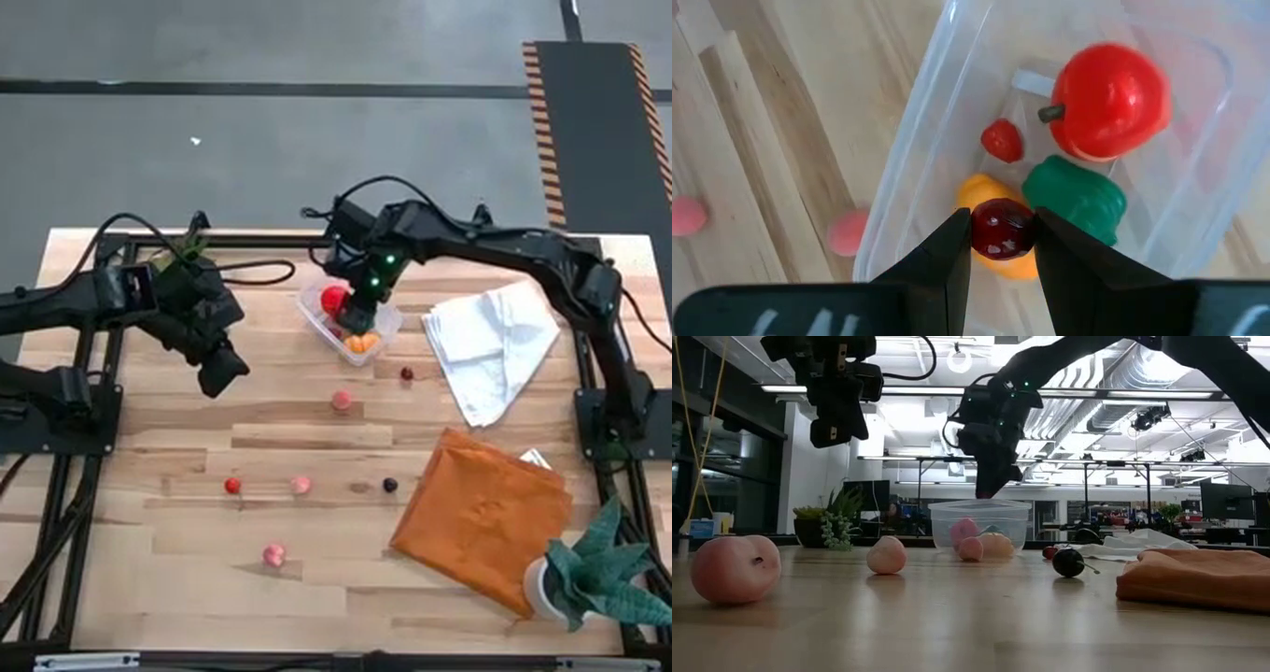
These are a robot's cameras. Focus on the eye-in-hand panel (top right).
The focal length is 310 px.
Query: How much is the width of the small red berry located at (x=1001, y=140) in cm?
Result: 2.9
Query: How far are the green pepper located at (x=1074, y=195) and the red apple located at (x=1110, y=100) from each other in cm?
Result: 4.8
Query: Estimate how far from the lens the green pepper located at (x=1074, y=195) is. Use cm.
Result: 15.4
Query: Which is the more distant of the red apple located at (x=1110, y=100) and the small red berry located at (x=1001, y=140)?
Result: small red berry
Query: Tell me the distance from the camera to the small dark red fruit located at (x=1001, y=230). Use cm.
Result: 9.7
